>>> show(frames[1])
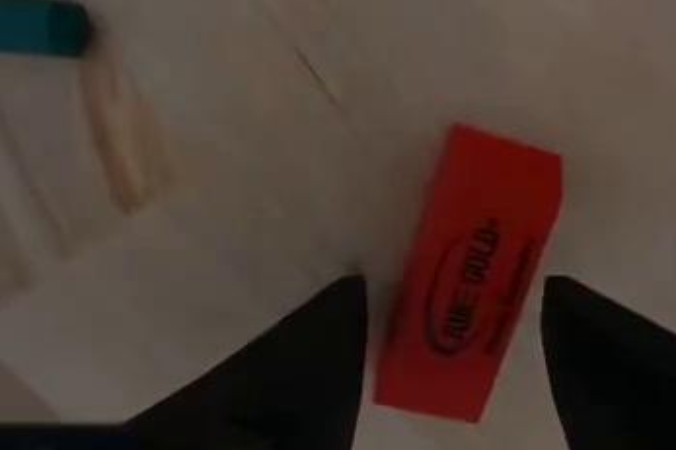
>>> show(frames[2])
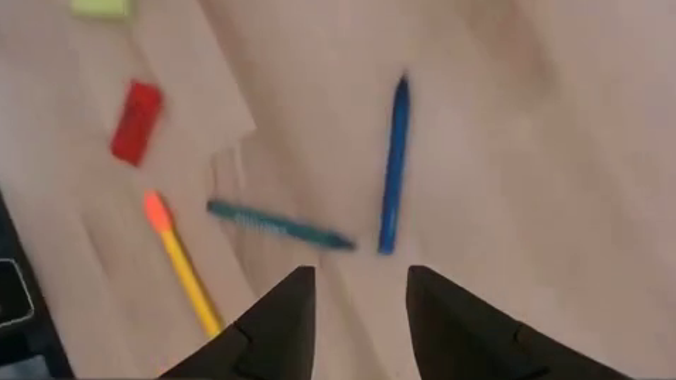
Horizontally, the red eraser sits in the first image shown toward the right.
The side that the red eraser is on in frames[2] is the left.
